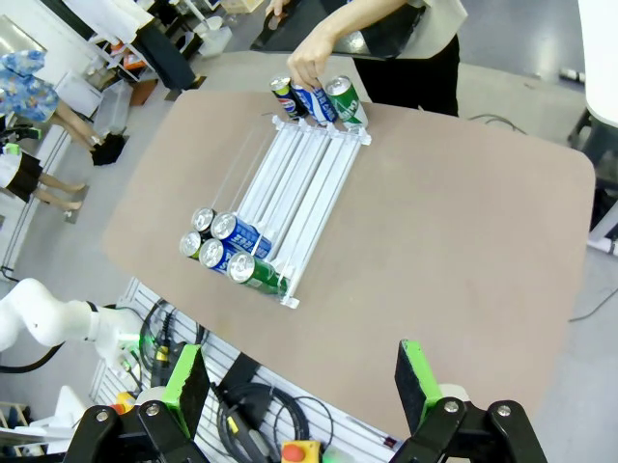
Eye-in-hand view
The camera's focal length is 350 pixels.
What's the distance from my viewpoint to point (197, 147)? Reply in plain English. It's 0.922 meters away.
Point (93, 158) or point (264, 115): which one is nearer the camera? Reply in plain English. Point (264, 115).
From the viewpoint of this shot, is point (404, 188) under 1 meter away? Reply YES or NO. YES
